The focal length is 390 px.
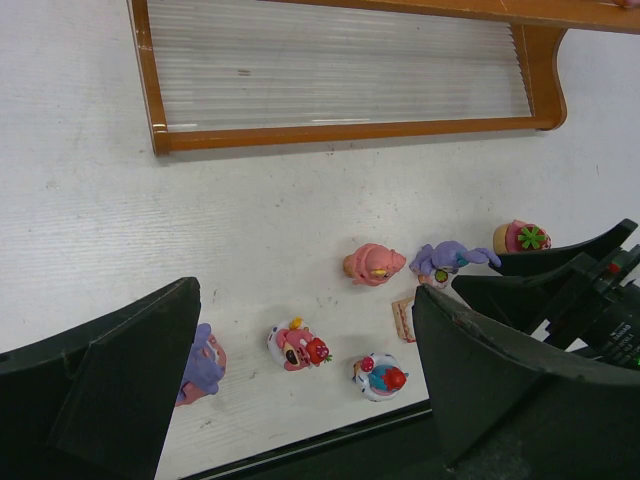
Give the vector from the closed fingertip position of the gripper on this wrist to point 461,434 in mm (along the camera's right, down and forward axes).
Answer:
(41, 31, -50)

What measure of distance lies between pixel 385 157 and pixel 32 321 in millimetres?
347

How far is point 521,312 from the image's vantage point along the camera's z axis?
0.312 metres

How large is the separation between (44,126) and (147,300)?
269 mm

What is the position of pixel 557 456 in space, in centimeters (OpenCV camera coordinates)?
(3.8, 3.4, 6.2)

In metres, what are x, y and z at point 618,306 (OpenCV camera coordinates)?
(0.212, 0.044, 0.274)

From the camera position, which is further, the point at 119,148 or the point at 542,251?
the point at 542,251

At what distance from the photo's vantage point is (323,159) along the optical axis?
15.45 inches

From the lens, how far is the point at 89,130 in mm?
314

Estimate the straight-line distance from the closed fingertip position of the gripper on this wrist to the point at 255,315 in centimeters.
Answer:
20.9

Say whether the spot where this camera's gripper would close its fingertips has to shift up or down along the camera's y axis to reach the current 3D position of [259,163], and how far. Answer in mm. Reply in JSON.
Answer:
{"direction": "up", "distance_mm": 92}

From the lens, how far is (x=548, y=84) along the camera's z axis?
19.74 inches

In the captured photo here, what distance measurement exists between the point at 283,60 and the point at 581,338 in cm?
35.7

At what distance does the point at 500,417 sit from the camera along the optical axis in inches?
3.07

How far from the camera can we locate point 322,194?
388 millimetres

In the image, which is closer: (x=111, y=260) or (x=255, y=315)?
(x=111, y=260)

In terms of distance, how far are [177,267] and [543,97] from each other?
0.497 m

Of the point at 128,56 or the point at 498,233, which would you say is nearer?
the point at 128,56

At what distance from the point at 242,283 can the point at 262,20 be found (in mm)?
259

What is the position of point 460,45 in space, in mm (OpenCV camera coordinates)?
(178, -248, 486)

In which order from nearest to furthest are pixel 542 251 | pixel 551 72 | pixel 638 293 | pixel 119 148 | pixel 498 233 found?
pixel 638 293, pixel 119 148, pixel 542 251, pixel 498 233, pixel 551 72

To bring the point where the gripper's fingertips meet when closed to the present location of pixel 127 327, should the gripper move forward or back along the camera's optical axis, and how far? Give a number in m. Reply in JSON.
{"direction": "back", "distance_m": 0.054}

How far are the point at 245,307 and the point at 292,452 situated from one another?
0.134m

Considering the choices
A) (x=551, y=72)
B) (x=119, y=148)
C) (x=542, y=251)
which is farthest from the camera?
(x=551, y=72)

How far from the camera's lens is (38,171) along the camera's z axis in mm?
297

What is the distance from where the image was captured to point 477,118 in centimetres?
45.1

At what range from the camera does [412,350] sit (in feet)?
1.328
